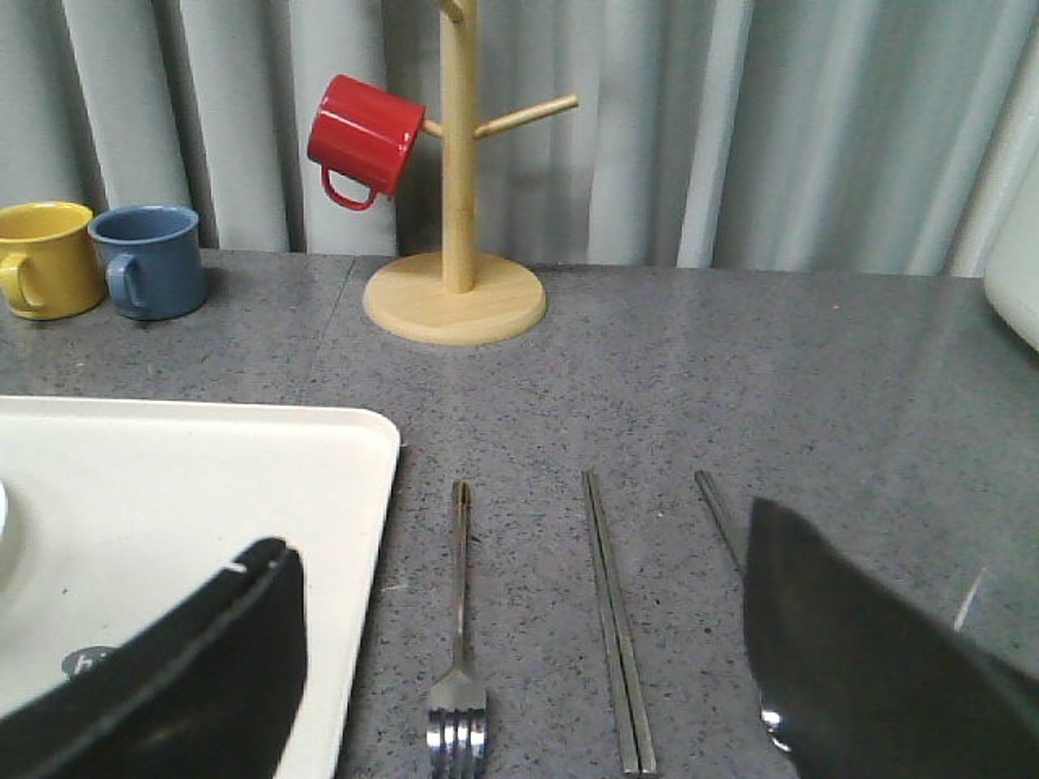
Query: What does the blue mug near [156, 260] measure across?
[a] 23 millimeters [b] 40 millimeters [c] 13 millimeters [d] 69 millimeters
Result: d
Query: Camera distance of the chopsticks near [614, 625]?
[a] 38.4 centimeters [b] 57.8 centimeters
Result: a
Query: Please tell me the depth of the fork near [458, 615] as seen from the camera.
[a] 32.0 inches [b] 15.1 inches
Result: b
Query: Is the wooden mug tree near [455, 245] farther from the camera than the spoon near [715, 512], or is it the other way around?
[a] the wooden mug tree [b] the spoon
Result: a
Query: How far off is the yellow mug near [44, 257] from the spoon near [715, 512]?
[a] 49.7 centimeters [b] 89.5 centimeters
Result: a
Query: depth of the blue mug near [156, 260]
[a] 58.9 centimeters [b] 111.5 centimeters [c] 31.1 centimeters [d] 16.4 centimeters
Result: a
